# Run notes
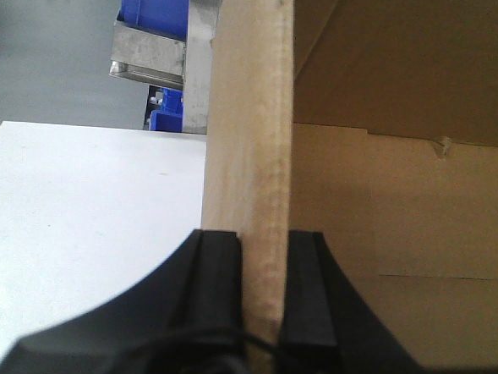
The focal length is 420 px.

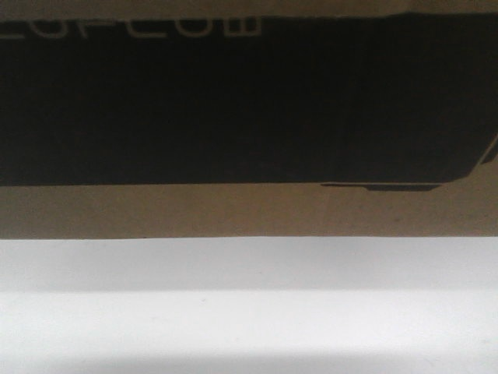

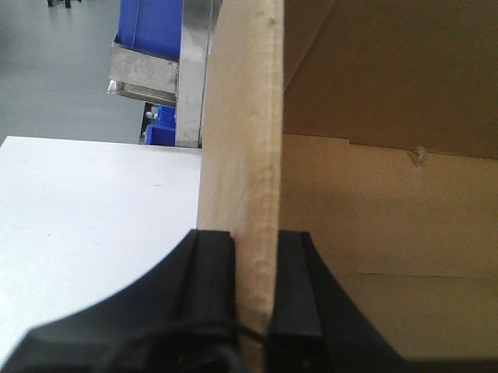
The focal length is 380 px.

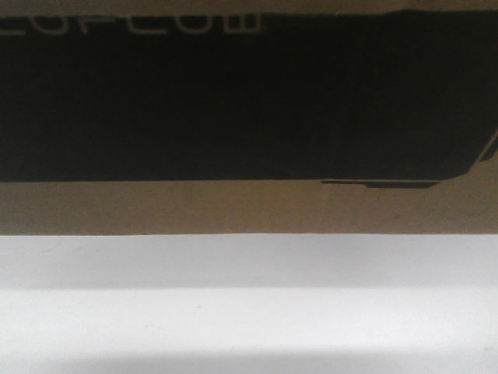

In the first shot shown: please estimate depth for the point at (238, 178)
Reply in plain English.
The estimated depth of the point at (238, 178) from the camera is 124 mm.
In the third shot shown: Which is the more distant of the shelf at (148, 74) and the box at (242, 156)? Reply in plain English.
Of the shelf at (148, 74) and the box at (242, 156), the more remote from the camera is the shelf.
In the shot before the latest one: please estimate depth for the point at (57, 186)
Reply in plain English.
The distance from the camera to the point at (57, 186) comes out to 681 mm.
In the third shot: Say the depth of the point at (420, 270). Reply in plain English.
The point at (420, 270) lies at roughly 358 mm from the camera.
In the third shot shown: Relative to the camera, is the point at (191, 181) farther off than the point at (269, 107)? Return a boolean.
True
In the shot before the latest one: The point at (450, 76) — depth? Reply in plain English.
From where the picture was taken, the point at (450, 76) is about 293 mm away.
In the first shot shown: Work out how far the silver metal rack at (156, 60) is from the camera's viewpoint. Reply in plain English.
The distance between the lens and the silver metal rack at (156, 60) is 729 mm.
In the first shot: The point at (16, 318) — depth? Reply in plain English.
The point at (16, 318) appears at a camera distance of 497 mm.
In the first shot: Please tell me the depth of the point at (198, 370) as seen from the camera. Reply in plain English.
The distance between the lens and the point at (198, 370) is 73 mm.
